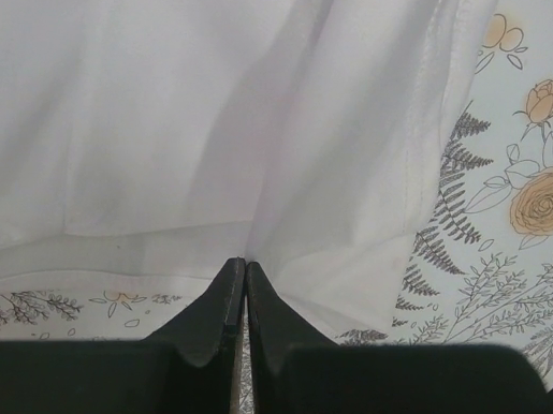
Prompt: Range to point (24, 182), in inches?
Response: 7.1 in

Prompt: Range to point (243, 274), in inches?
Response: 4.9 in

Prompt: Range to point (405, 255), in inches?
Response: 8.8 in

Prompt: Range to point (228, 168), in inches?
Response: 7.5 in

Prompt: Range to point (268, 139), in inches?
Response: 7.3 in

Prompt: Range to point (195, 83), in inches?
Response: 6.7 in

